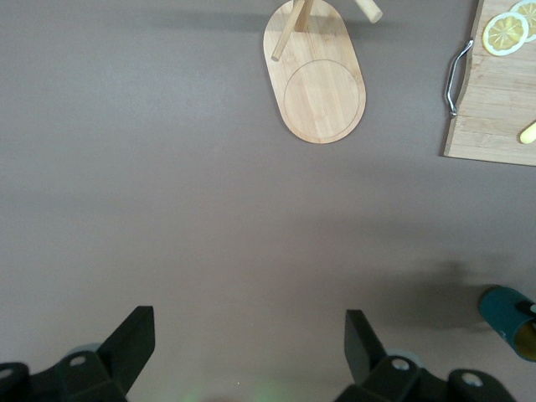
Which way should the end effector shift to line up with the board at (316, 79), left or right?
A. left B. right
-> B
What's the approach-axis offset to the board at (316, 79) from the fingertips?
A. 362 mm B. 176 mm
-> A
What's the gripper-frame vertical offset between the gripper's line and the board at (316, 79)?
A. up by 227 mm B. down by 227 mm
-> A
